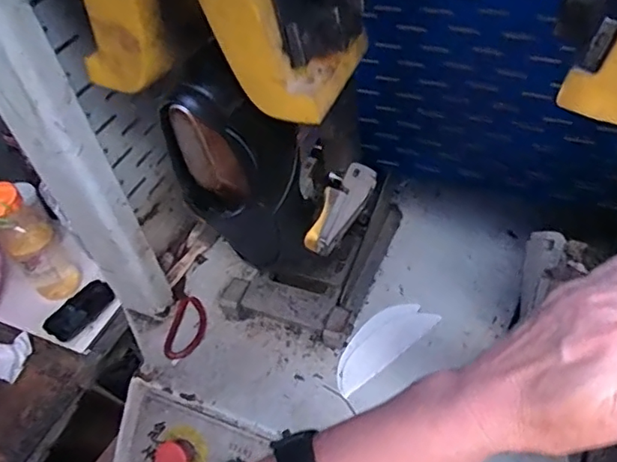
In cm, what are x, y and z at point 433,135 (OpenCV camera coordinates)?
(18.9, -14.2, 80.3)

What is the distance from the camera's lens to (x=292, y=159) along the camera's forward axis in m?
0.490

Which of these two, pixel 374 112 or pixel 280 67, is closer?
pixel 280 67

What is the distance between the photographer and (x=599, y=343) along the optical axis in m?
0.241

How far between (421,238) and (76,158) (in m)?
0.446

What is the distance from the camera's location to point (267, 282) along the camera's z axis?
0.703 m

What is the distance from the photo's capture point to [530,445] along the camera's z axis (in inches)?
10.11

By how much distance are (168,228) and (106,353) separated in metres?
0.232

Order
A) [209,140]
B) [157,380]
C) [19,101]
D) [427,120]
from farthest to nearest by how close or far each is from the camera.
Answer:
[427,120], [157,380], [19,101], [209,140]

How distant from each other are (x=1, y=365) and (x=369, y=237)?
1.852ft

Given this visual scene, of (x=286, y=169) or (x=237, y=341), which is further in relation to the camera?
(x=237, y=341)

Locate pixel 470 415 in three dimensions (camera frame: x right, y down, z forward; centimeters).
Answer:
(8.2, 9.3, 26.6)

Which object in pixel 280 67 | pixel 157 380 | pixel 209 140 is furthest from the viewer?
pixel 157 380

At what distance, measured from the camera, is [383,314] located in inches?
26.54

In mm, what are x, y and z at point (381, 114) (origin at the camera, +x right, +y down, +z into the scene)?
(110, -170, 795)

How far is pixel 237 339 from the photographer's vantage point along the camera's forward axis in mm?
684

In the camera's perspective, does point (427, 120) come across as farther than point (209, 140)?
Yes

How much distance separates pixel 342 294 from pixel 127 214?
0.272 meters

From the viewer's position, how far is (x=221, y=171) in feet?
1.443

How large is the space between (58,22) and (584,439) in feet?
1.859

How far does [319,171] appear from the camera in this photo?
0.619 m

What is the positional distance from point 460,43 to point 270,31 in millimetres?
409

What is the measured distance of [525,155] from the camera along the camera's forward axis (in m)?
0.773
